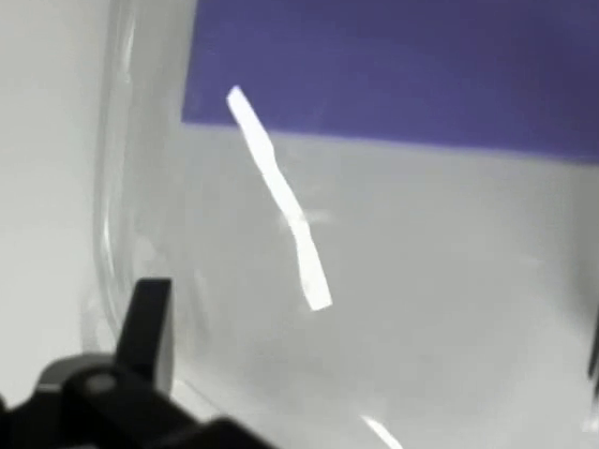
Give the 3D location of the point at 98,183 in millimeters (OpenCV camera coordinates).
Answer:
(-73, -15, 281)

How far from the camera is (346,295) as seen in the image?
0.721 feet

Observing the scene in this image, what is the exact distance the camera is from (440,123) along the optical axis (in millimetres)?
205

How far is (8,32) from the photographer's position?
0.32 metres

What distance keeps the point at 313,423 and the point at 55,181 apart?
0.14 m

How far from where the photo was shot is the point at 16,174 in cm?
31.0

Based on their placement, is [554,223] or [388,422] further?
[388,422]

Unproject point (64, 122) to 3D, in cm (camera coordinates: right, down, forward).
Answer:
(-8.9, -3.9, 29.3)

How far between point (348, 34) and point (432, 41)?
2.6 cm

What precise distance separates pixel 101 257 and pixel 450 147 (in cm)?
13.6

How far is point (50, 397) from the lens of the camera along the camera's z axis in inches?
4.55

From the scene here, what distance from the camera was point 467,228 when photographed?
201mm

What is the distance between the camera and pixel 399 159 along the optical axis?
21.2 centimetres

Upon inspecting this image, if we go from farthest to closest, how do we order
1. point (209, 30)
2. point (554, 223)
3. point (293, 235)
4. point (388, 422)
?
point (209, 30) > point (293, 235) > point (388, 422) > point (554, 223)

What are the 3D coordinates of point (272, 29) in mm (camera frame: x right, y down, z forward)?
(-8, -59, 238)

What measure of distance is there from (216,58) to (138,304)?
12.8 cm

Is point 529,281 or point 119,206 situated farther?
point 119,206

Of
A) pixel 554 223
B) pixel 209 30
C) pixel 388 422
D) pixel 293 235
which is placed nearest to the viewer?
pixel 554 223

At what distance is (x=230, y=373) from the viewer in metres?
0.24

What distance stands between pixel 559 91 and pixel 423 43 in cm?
3.8

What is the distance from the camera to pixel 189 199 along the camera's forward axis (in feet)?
0.84

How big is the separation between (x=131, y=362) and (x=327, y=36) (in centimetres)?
13.3

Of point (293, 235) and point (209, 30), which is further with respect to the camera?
point (209, 30)
